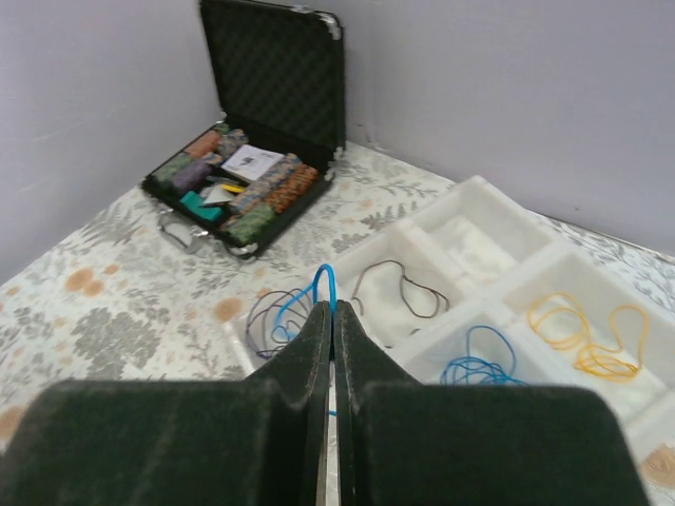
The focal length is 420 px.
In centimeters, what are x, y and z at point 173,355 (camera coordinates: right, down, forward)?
(-21.4, 12.8, 53.7)

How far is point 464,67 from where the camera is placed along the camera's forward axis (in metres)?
0.52

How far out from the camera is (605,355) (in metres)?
0.43

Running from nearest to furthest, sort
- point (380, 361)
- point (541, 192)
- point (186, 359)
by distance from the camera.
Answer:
1. point (380, 361)
2. point (186, 359)
3. point (541, 192)

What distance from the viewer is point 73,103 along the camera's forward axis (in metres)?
0.70

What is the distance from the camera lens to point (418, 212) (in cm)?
55.6

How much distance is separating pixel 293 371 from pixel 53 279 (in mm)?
739

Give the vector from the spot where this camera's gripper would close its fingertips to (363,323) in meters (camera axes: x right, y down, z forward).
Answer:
(0.033, 0.062, 0.363)

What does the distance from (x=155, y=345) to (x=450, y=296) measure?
0.39 m

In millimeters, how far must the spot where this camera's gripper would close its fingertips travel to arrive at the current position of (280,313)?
393

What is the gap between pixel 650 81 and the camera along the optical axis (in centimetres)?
40.0

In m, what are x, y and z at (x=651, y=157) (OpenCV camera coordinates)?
(0.342, -0.109, 0.446)

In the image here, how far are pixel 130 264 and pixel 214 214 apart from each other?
15.9cm

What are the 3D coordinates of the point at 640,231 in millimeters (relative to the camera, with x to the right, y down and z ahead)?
(380, -33, 514)

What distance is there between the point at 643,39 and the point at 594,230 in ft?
0.82

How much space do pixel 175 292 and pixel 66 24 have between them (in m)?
0.46

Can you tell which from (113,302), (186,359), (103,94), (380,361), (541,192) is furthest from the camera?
(103,94)

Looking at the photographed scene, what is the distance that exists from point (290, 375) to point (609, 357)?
0.47 meters

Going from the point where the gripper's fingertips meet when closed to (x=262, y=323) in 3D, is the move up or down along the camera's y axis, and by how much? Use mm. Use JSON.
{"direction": "down", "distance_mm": 61}

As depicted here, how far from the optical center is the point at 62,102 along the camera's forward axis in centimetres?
68.4

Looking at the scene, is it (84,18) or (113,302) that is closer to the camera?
(113,302)

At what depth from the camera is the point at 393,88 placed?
2.021 ft

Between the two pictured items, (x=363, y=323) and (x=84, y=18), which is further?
(x=84, y=18)

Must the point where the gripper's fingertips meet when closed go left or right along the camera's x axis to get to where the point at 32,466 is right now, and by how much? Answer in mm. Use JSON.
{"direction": "left", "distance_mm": 21}

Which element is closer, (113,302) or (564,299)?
(564,299)

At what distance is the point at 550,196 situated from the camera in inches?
22.30

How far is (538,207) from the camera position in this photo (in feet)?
1.93
